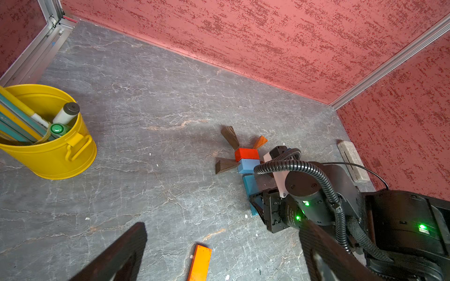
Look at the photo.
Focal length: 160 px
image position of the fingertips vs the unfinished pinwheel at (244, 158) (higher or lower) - lower
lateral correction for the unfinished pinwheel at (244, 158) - right
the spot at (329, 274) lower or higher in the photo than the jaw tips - lower
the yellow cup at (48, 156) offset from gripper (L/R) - 23 cm to the left
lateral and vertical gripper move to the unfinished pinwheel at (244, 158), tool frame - 6 cm to the right, then 14 cm down
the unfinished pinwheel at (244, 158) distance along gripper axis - 29 cm
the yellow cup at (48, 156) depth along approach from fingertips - 12 cm
